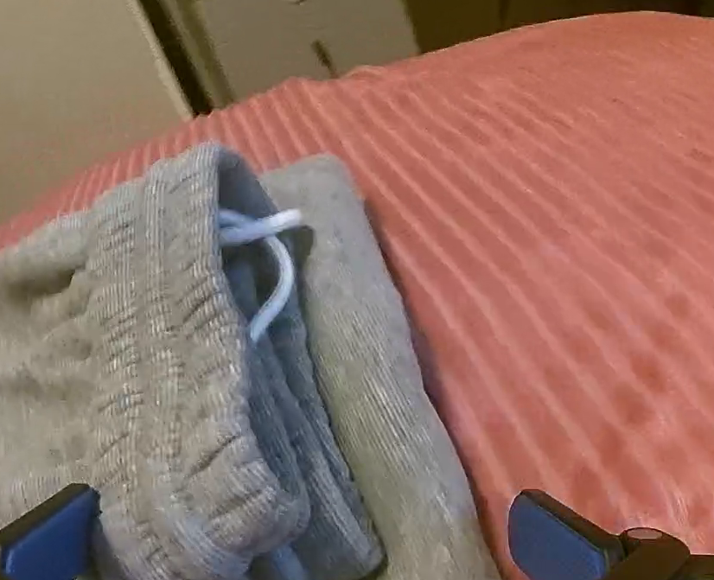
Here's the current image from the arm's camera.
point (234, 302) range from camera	17.6 centimeters
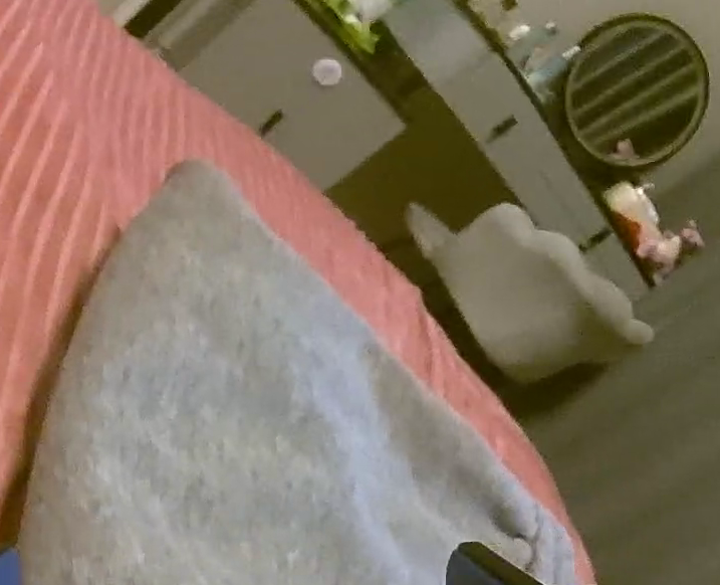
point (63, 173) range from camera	33.6 centimeters
